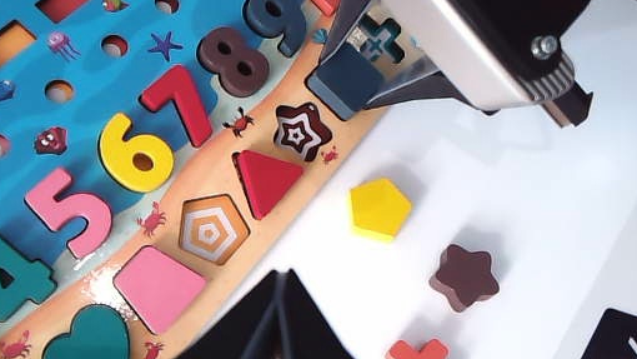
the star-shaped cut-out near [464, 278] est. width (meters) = 0.033
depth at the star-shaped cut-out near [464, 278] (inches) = 11.9
